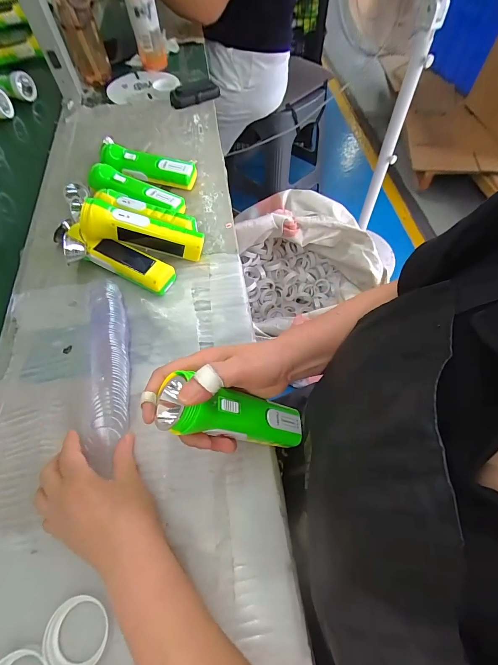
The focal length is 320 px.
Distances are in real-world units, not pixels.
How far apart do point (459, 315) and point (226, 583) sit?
0.296 meters

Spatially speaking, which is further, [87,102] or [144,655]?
[87,102]

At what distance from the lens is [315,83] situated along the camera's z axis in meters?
0.987

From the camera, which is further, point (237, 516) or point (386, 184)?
point (386, 184)

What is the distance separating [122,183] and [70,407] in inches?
12.86

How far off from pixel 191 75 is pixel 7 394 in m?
0.631

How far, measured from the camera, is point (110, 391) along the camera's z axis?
1.206 ft

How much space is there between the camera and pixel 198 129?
1.882 feet

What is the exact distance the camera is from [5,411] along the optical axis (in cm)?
36.2

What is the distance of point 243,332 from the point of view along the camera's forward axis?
0.422 m

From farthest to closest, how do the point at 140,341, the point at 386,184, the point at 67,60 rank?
the point at 386,184 > the point at 67,60 > the point at 140,341

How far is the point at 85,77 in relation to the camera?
0.572 meters

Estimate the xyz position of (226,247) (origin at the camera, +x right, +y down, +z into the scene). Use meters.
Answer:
(-0.035, -0.128, 0.485)

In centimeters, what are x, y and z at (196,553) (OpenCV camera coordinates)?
(-5.0, 20.8, 30.4)

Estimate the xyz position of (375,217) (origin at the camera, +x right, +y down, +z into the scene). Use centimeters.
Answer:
(53.2, -48.6, 135.7)

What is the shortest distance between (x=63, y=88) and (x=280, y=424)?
0.673 m

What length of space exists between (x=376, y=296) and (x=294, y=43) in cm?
92.1

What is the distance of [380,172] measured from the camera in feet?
3.223

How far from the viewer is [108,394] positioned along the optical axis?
1.202 ft

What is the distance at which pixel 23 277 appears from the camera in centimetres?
44.9

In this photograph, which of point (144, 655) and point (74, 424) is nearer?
point (144, 655)

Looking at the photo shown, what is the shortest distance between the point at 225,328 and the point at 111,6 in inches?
29.29

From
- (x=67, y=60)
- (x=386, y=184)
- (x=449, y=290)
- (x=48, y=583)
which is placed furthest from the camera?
(x=386, y=184)
